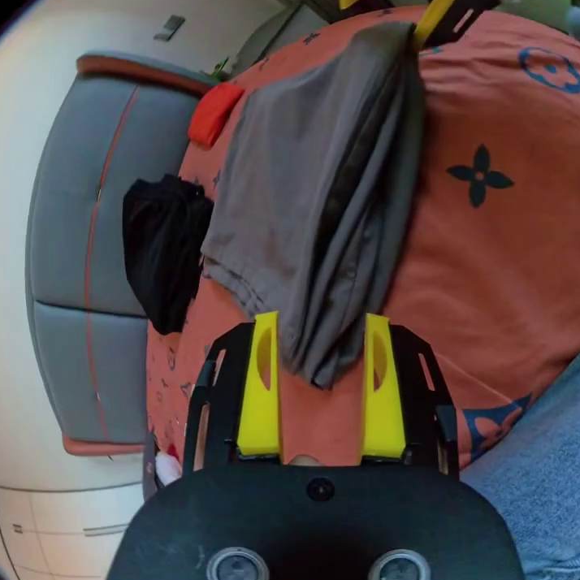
**Depth-wise, which is further back, point 408,280 or point 469,364?**
Point 408,280.

**I'm wondering how far point 415,399 is from point 222,402. Measure in cm.**
Around 6.9 cm.

**Could you tell me how far apart point 408,280 and point 379,299 really are? Measure in cm.**
Around 3.1 cm.

**30 cm — is point 379,299 closer than that to the camera?**
Yes.

**What's the distance from my viewpoint to point 222,402? Measure in cm.**
Around 7.4 cm.

**Please compute the straight-line distance between point 175,245 and point 469,364. Measure in cm.**
Around 57.4 cm.

**From where the camera stands, is point 172,344 or point 415,399 closer?**
Point 415,399.

**Give me the range from the camera to point 175,245. Measure in cm.**
Around 50.4 cm.

